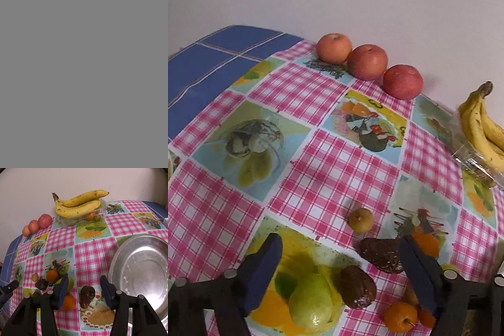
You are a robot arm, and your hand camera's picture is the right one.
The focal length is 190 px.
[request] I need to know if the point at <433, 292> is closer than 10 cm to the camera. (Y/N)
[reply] Y
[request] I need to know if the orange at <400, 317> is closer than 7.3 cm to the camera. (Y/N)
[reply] N
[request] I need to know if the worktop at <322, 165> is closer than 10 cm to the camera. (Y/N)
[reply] N
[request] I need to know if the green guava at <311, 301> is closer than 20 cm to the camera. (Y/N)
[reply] Y
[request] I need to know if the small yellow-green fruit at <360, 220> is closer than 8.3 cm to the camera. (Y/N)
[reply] N
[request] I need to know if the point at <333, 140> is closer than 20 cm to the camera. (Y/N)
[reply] N
